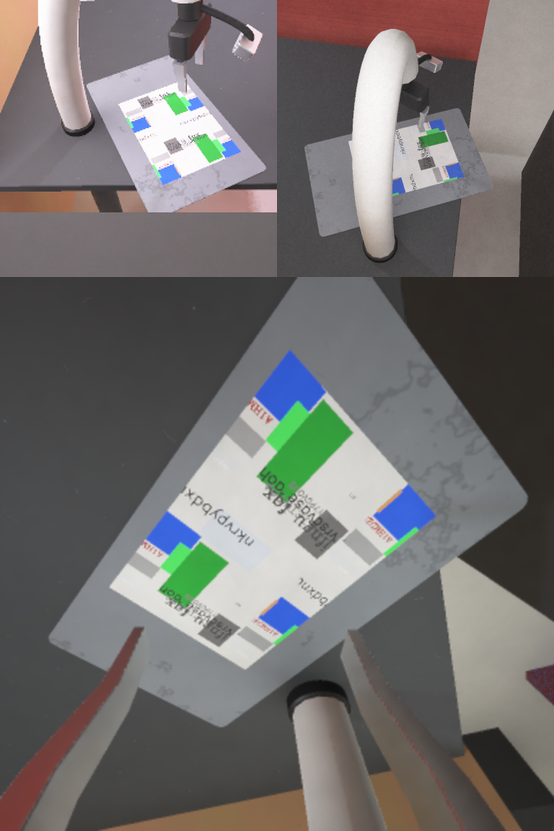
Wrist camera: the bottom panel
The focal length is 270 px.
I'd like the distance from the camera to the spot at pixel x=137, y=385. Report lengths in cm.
21.4 centimeters

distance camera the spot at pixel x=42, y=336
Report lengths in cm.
19.1 centimeters

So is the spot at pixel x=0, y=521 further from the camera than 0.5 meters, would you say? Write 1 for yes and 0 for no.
0

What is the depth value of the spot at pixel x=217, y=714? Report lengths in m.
0.416 meters

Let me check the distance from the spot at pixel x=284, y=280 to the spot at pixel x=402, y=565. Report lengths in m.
0.277 meters

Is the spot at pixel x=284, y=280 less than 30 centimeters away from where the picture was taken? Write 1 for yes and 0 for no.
1

